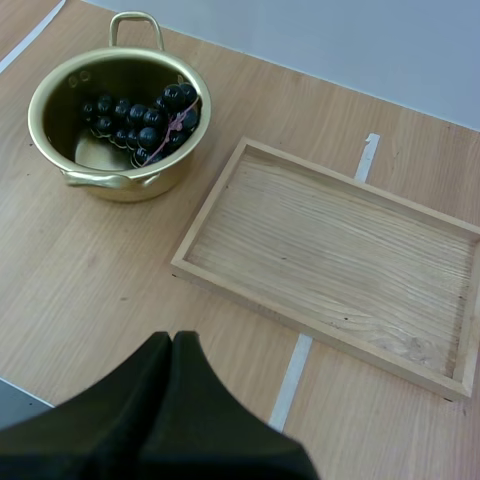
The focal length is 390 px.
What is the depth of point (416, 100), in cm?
45.1
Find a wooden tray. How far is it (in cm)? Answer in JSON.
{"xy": [359, 267], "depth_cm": 35.7}
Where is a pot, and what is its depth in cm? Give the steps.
Position in the image: (132, 72)
Opposite edges: (74, 57), (177, 181)
Size in pixels = sqrt((177 - 74)**2 + (181 - 57)**2) = 161 px
Physical size ~ 16.1 cm
Distance = focal length * physical size / size in pixels = 390 * 16.1 / 161 = 39.0 cm
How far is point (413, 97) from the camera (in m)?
0.45
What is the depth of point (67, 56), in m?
0.48
